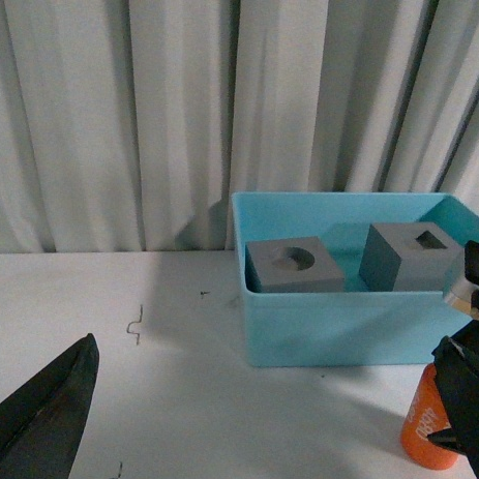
offset from gripper axis to the cylinder located at (426,428) - Right 15.5 cm; down 21.2 cm
lateral move to align with the blue box located at (345,322) - Right 11.1 cm
TCP to the blue box located at (345,322) along tool axis - 23.2 cm
